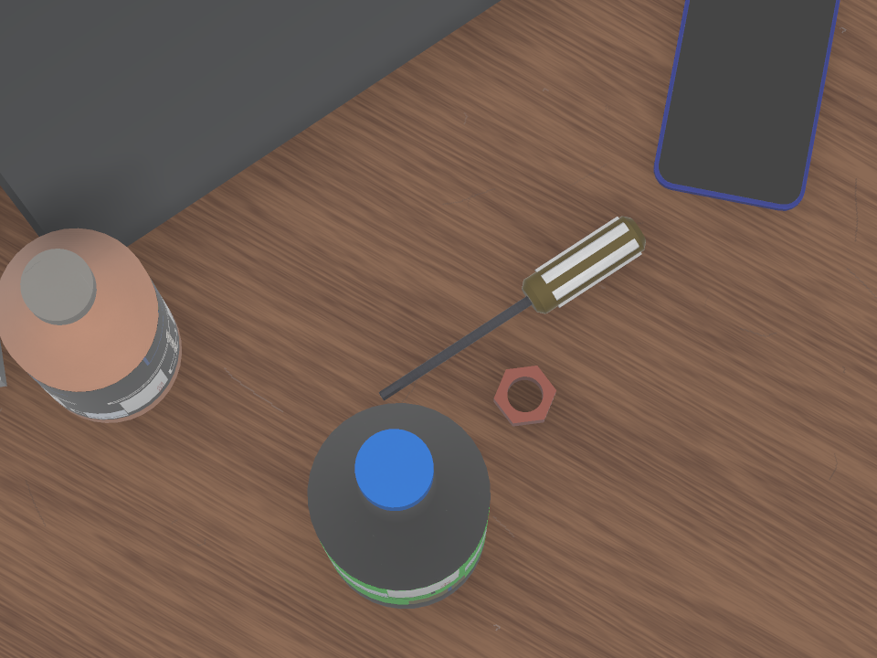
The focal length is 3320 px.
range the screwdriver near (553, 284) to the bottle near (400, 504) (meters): 0.32
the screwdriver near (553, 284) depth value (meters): 1.56
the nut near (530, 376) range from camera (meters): 1.56
